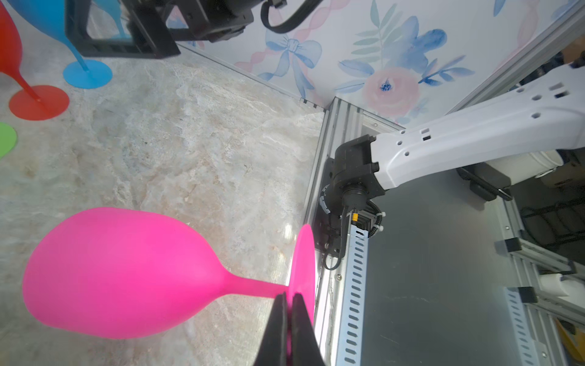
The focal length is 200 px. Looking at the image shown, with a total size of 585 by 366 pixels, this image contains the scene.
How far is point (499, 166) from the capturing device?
588 mm

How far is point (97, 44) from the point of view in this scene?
0.139m

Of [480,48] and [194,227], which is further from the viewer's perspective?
[480,48]

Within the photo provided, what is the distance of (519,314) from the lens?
430 mm

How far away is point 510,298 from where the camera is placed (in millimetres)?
442

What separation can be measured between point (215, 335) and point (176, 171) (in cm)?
25.4

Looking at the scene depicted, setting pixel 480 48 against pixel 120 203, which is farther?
pixel 480 48

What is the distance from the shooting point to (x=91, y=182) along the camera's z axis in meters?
0.322

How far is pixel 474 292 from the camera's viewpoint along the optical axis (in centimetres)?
42.3

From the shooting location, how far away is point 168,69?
459 millimetres

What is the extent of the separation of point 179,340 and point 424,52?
2.161ft

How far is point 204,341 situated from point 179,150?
295 mm

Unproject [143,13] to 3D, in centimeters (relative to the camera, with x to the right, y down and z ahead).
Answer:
(-7.9, -9.0, 11.3)

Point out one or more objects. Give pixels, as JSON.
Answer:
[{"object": "bowl", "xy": [121, 272]}]

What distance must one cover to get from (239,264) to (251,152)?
20.9 centimetres

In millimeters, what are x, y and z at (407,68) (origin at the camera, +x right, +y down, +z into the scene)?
(277, -259, 473)

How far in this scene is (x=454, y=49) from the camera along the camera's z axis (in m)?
0.424

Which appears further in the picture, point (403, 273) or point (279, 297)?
point (403, 273)
